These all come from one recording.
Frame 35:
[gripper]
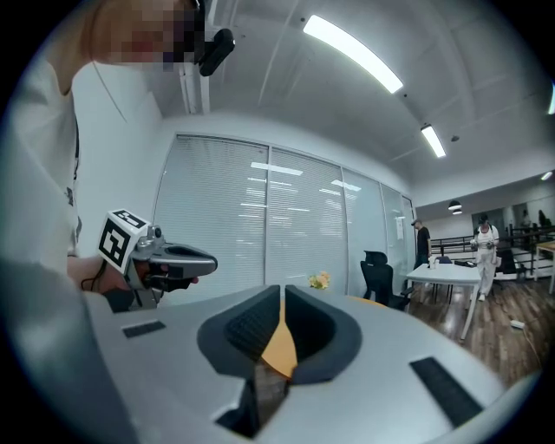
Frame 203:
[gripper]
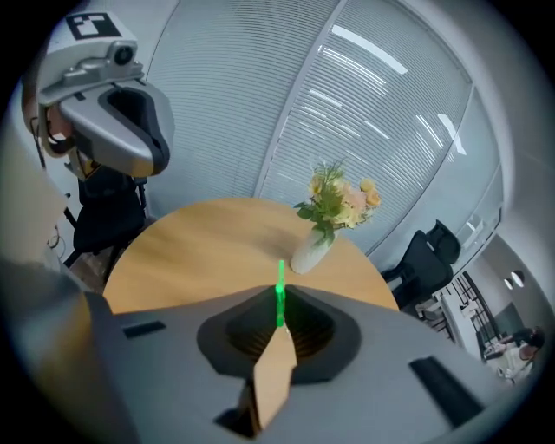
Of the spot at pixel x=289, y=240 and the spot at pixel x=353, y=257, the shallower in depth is the spot at pixel x=289, y=240.
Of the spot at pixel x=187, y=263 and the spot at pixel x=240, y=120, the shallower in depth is the spot at pixel x=187, y=263.
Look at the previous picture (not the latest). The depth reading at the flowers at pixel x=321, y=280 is 0.81 meters.
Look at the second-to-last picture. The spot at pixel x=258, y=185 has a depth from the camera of 1.34 meters.
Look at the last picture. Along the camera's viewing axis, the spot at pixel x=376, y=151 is 0.61 meters out.
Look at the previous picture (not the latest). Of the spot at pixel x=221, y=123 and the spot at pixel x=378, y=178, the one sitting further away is the spot at pixel x=378, y=178.
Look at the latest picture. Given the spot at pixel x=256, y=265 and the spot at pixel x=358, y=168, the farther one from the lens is the spot at pixel x=358, y=168.
